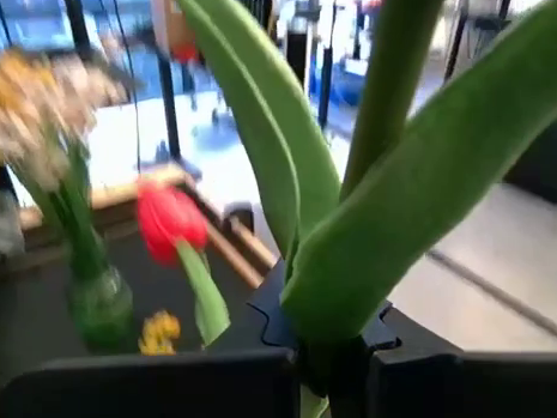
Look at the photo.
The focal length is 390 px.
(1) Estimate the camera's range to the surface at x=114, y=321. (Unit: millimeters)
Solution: approx. 472 millimeters
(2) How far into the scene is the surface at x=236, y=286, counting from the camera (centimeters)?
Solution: approx. 59.4 centimeters
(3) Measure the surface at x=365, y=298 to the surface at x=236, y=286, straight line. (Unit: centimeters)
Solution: approx. 53.8 centimeters
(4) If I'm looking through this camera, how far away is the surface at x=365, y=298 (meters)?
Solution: approx. 0.072 meters
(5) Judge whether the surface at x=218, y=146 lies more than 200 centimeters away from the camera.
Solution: yes
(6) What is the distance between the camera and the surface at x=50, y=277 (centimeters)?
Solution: approx. 59.8 centimeters
